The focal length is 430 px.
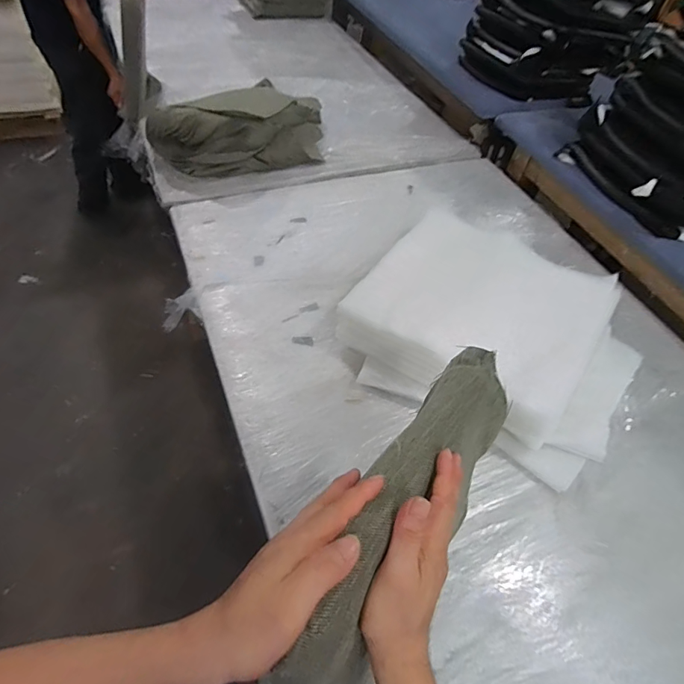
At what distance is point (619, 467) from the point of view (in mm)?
895

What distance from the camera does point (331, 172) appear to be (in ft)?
5.021

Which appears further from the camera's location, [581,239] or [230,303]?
[581,239]

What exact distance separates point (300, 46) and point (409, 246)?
172.3cm

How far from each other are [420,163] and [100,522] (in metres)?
1.629

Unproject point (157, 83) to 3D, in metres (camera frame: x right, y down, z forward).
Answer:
(-0.775, -1.090, 1.817)

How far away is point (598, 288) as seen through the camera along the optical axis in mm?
1061

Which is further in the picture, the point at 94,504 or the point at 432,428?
the point at 94,504

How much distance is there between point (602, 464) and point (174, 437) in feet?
4.204

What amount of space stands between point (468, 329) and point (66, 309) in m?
1.701

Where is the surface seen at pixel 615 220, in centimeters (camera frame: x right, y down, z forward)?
(85.1, -37.7, 134.1)

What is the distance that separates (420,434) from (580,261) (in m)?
1.185

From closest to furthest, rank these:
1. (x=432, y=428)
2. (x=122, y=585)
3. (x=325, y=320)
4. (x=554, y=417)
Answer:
(x=432, y=428) → (x=554, y=417) → (x=325, y=320) → (x=122, y=585)

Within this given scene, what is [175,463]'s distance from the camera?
1.454 m

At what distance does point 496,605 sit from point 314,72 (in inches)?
86.31

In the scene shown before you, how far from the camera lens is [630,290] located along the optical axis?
4.458 ft

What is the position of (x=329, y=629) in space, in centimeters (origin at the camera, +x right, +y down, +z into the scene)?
(-0.8, 19.8, 29.7)

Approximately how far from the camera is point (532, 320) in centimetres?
97.1

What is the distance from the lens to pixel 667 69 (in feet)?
3.963

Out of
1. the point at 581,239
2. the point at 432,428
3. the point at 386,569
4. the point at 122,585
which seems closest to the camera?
the point at 386,569

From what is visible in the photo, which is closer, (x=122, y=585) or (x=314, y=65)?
(x=122, y=585)

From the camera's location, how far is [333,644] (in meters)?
0.304

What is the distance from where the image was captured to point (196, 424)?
1523 mm
